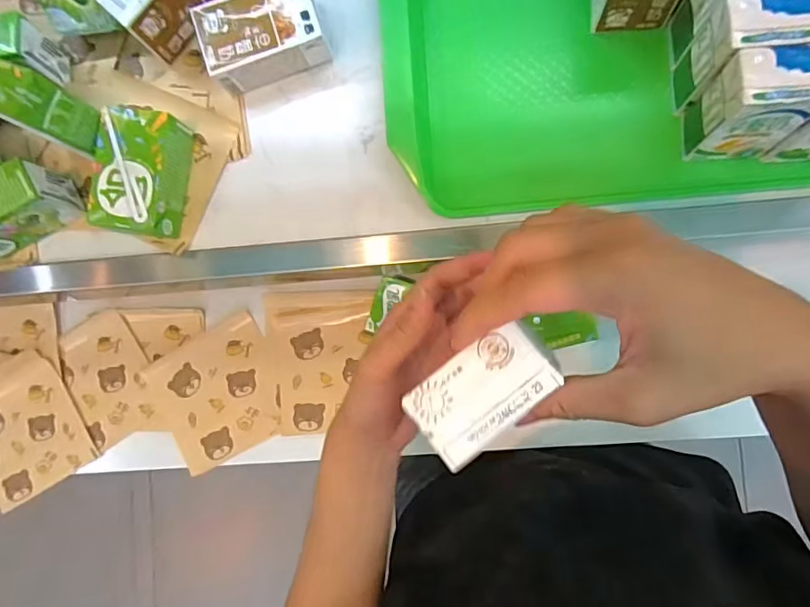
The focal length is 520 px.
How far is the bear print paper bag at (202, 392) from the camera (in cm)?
61.1
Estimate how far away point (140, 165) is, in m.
0.46
